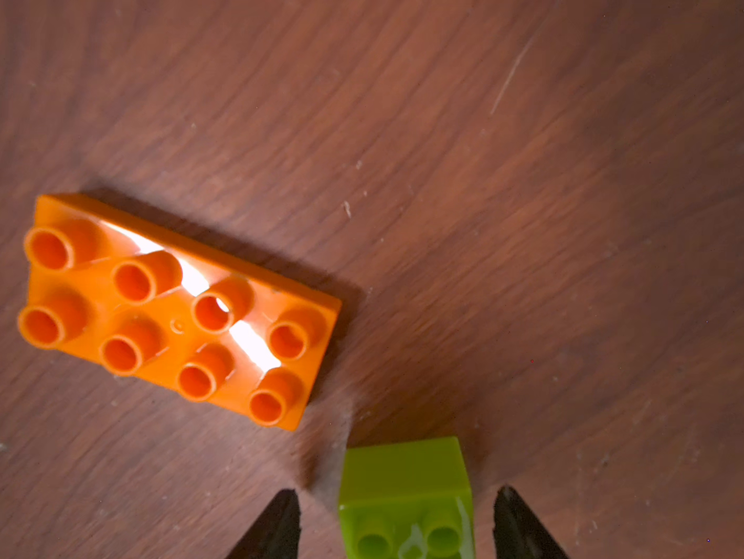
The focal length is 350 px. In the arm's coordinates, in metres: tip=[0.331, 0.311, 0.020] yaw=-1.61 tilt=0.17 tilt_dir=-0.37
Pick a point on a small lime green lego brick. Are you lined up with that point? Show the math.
Small lime green lego brick: pixel (406, 525)
Spot straight below the gripper: (401, 510)
Error right in the image ~ 0.001 m
Error up in the image ~ 0.004 m
Image right, in the arm's axes = (cos(yaw), sin(yaw)) = (cos(-1.61), sin(-1.61)) = (-0.039, -0.999)
Image up, in the arm's axes = (-sin(yaw), cos(yaw)) = (0.999, -0.039)
Move = error right * image right + error up * image up = 0.001 * (-0.039, -0.999) + 0.004 * (0.999, -0.039) = (0.004, -0.001) m
Goal = tip + move = (0.331, 0.311) + (0.004, -0.001) = (0.335, 0.310) m
Distance to move = sqrt(0.004**2 + (-0.001)**2) = 0.004 m
Lined up (within 0.02 m)? 0.004 < 0.02, so yes
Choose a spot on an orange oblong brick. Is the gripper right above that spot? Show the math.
Orange oblong brick: pixel (173, 310)
Spot straight below the gripper: (401, 510)
Error right in the image ~ -0.053 m
Error up in the image ~ 0.052 m
Image right, in the arm's axes = (cos(yaw), sin(yaw)) = (cos(-1.61), sin(-1.61)) = (-0.039, -0.999)
Image up, in the arm's axes = (-sin(yaw), cos(yaw)) = (0.999, -0.039)
Move = error right * image right + error up * image up = -0.053 * (-0.039, -0.999) + 0.052 * (0.999, -0.039) = (0.054, 0.051) m
Goal = tip + move = (0.331, 0.311) + (0.054, 0.051) = (0.385, 0.362) m
Distance to move = sqrt(0.054**2 + 0.051**2) = 0.074 m
Lined up (within 0.02 m)? 0.074 >= 0.02, so no
